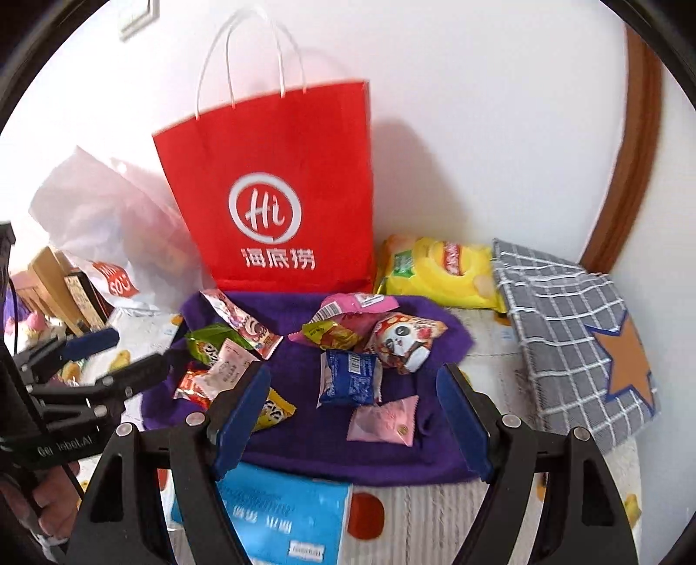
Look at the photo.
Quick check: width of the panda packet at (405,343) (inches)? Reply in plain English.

Maybe 2.5 inches.

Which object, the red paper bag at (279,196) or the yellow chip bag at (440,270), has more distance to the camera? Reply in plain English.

That would be the yellow chip bag.

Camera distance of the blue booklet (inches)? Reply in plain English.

Roughly 5.8 inches from the viewpoint.

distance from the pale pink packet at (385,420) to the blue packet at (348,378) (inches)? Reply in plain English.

Approximately 2.1 inches.

